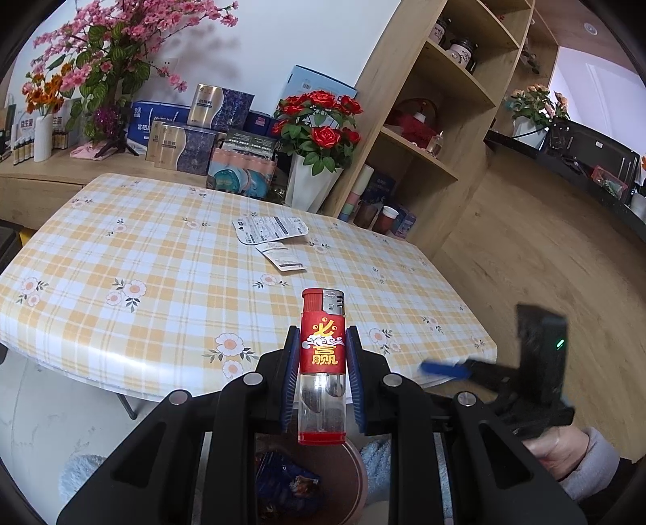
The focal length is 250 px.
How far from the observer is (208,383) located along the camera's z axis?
10.09 inches

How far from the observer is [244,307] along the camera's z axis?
37.5 cm

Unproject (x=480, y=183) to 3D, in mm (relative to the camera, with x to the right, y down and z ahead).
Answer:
(678, -360, 856)

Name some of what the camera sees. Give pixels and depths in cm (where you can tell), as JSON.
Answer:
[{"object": "crumpled blue coffee packet", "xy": [288, 480]}, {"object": "brown round bin", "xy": [357, 480], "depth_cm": 33.8}, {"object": "checked table", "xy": [161, 274], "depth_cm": 34.4}]

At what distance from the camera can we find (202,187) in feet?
2.306

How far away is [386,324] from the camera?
48.6 cm

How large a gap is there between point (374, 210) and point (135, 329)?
0.878 m

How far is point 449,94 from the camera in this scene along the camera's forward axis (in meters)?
0.826

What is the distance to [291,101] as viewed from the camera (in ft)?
2.170

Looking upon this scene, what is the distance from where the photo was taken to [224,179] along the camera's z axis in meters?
0.673

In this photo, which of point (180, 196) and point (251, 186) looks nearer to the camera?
point (180, 196)

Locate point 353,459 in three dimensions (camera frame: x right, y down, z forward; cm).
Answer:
(6.2, 36.6, 37.0)

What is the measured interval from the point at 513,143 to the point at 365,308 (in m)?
0.803

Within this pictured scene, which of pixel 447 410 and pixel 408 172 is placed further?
pixel 408 172

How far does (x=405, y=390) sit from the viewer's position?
2.84 inches

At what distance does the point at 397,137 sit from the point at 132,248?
77.4 cm

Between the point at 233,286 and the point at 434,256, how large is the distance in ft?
3.083

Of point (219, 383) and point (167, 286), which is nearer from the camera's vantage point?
point (219, 383)
